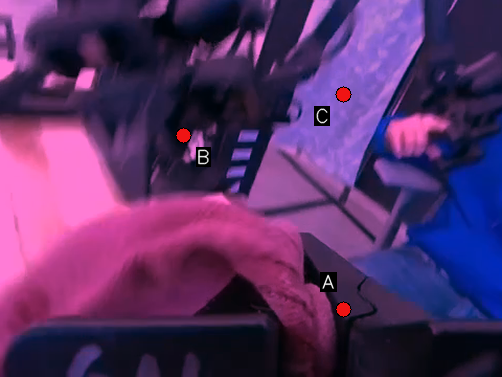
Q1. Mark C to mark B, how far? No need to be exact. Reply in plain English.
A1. 62 inches

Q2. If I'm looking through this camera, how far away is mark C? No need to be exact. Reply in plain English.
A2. Approximately 67 inches.

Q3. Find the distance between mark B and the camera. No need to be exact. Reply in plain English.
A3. Mark B sits about 11 inches away.

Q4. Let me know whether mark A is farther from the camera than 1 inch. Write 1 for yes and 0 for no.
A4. 1

